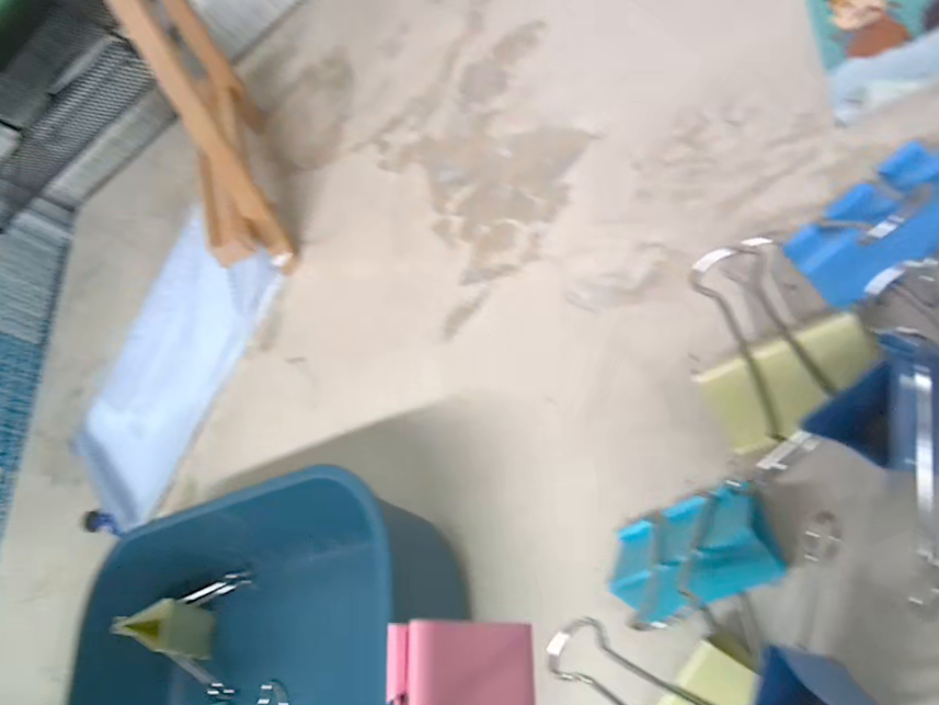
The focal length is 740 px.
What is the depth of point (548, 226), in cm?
35.7
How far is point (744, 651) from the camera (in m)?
0.24
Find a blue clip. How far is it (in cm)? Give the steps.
Location: (904, 215)
Endpoints: (856, 186), (915, 260)
Size in the image = √((915 - 856)² + (260 - 186)²) = 95 px
Real size ≈ 2.9 cm
Depth = focal length × real size / size in the image = 740 × 2.9 / 95 = 22.6 cm
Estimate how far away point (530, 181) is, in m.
0.38
